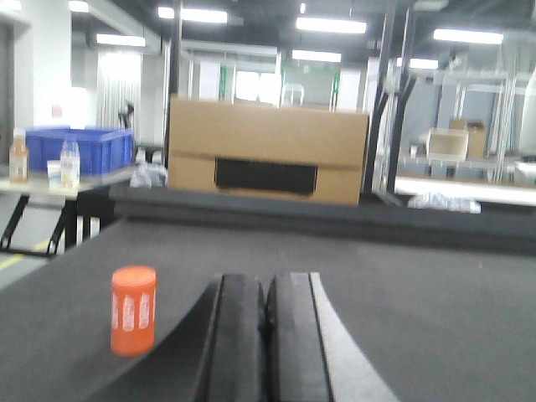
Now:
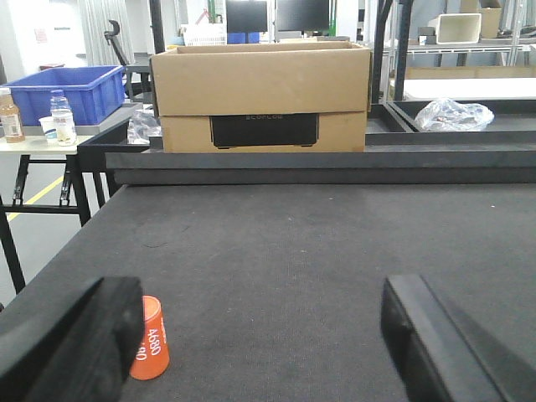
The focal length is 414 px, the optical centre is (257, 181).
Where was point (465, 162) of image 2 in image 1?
[453, 226]
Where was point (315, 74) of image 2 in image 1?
[316, 131]
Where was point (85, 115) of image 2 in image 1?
[91, 166]
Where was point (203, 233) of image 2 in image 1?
[197, 257]
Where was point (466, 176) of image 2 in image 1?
[455, 240]
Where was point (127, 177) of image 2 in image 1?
[126, 210]
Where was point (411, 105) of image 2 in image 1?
[402, 196]
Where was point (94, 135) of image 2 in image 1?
[96, 185]
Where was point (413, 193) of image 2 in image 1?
[403, 250]
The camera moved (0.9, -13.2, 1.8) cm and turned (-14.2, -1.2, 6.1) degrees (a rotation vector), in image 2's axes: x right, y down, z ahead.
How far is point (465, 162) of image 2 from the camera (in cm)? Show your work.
Same point in image 1: (453, 226)
Lens distortion: small
Corrected for the turn = (453, 226) rotated by (14.2, 1.2, -6.1) degrees = (464, 101)
Shift in y = 101 − 162 = -61 px
Pixels from centre = 101 − 181 = -80 px
Depth = (focal length × move down − pixels from centre × move ahead) / shift = (414 × (-13.2) − (-80) × 1.8) / (-61) = (-5464.8 − (-144)) / (-61) = -5320.8 / (-61) = 87.2 cm
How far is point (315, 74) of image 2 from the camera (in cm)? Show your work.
Same point in image 1: (316, 131)
Lens distortion: small
Corrected for the turn = (316, 131) rotated by (14.2, 1.2, -6.1) degrees = (317, 14)
Shift in y = 14 − 74 = -60 px
Pixels from centre = 14 − 181 = -167 px
Depth = (focal length × move down − pixels from centre × move ahead) / shift = (414 × (-13.2) − (-167) × 1.8) / (-60) = (-5464.8 − (-300.6)) / (-60) = -5164.2 / (-60) = 86.1 cm
